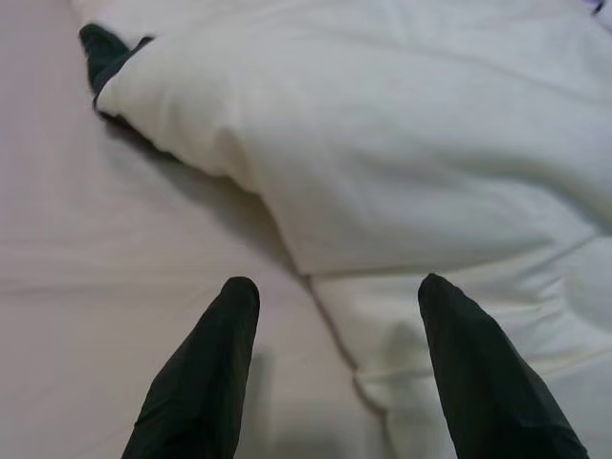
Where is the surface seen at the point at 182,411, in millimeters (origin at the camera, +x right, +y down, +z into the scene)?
(-20, 29, 62)

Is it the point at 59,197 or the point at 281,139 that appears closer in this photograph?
the point at 281,139

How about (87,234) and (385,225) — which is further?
(87,234)

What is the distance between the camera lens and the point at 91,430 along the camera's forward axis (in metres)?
0.17

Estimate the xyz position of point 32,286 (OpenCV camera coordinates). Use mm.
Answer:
(-156, 33, 220)

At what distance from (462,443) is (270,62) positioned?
5.23 inches

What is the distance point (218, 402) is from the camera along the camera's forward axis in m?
0.07

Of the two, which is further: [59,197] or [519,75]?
[59,197]

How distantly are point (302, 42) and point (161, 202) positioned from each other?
15.8 centimetres

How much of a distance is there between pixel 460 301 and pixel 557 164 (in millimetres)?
66

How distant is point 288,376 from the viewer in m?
0.19

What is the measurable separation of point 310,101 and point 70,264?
0.18 meters

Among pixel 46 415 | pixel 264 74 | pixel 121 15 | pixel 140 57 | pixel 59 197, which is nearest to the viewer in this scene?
pixel 264 74

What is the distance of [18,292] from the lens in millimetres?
218

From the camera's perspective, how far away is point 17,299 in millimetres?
215

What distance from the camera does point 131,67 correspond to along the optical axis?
22.8cm

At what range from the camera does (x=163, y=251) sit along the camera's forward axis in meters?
0.24

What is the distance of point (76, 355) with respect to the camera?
0.20 metres

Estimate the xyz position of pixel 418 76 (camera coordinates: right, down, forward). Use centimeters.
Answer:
(3.6, -5.1, 13.1)

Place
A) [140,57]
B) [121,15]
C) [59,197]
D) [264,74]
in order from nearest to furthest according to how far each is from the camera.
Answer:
1. [264,74]
2. [140,57]
3. [59,197]
4. [121,15]

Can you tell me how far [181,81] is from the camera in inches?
7.12

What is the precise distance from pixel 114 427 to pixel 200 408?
145mm

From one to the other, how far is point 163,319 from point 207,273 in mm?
34
